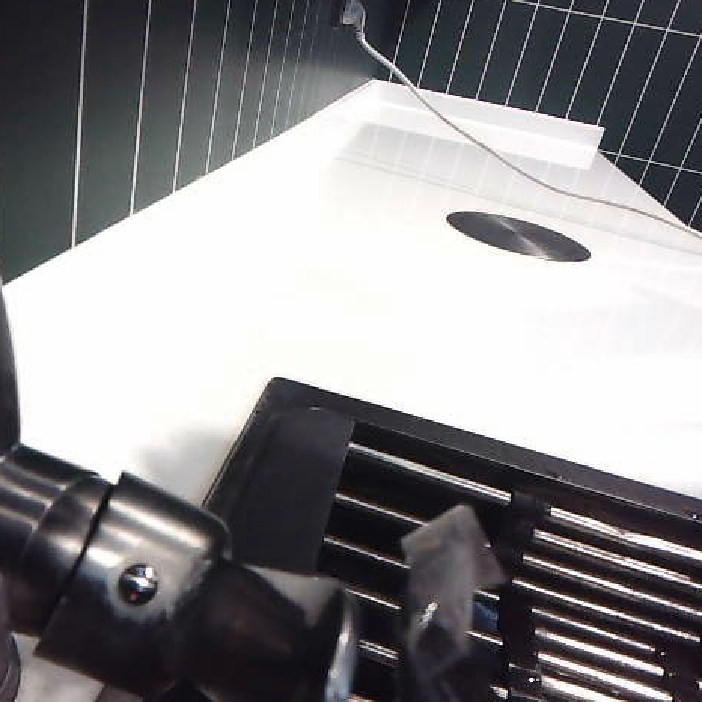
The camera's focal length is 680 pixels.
To be level with the slanted lever, the gripper must still advance 3 cm.
Compared with the jaws, the slanted lever is off to the left.
